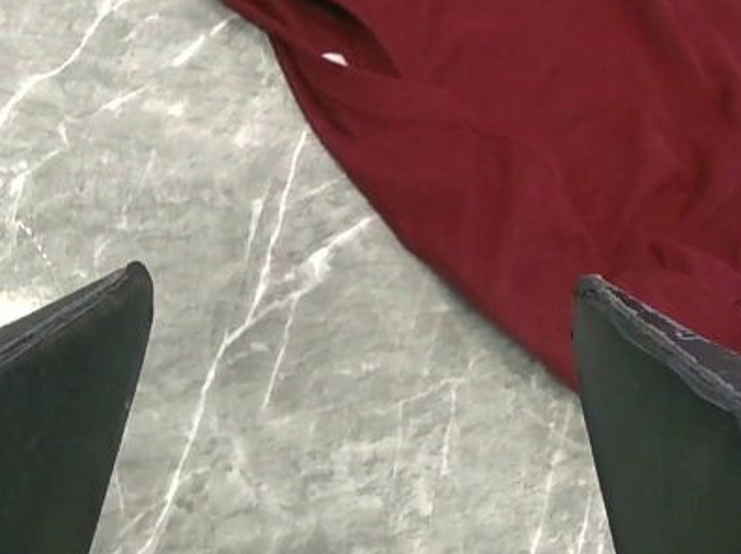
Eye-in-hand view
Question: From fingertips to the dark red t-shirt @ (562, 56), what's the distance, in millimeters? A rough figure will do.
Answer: 407mm.

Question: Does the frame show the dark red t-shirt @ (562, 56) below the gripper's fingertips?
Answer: No.

